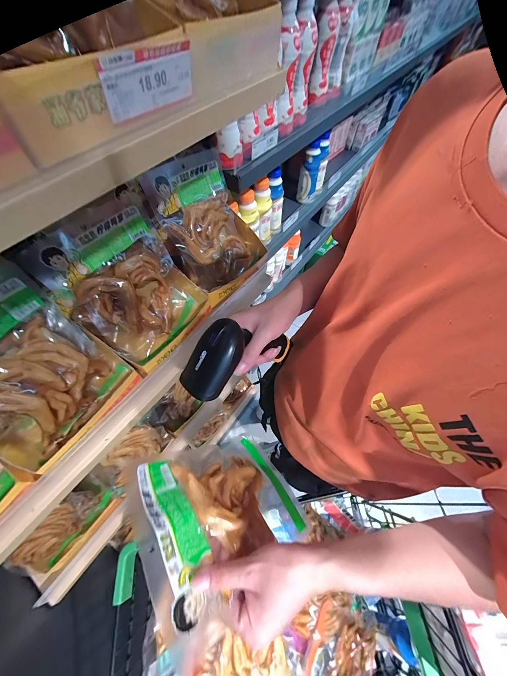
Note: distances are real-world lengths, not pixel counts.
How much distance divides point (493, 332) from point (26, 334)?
488 millimetres

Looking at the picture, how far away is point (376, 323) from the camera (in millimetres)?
245

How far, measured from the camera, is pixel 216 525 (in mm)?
295

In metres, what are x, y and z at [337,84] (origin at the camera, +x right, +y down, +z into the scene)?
(0.239, -0.726, 0.716)

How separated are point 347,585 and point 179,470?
0.22 meters

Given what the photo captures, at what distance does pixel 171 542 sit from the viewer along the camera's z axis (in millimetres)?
267

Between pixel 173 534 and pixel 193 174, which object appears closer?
pixel 173 534

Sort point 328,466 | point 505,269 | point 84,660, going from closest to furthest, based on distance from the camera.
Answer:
point 505,269 < point 328,466 < point 84,660

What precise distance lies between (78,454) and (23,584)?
45.7 cm

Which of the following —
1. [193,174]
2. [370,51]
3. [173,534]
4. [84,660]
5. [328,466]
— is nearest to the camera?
[173,534]

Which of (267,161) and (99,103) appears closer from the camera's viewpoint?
(99,103)

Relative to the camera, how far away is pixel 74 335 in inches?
15.28

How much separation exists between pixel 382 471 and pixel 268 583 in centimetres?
19.5

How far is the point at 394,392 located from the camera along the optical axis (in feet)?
0.75

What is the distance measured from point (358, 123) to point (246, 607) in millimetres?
1595

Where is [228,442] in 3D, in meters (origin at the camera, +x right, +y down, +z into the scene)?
(-0.123, 0.514, 1.236)

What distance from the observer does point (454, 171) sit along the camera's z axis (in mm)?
177

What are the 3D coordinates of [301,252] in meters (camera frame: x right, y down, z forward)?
(0.226, -0.404, 1.188)

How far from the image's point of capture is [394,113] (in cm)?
133.6

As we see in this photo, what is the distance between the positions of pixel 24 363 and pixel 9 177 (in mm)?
259

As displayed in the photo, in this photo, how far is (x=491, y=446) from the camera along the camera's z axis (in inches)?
6.49

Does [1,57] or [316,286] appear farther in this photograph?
[316,286]

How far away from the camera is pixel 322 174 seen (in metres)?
0.94
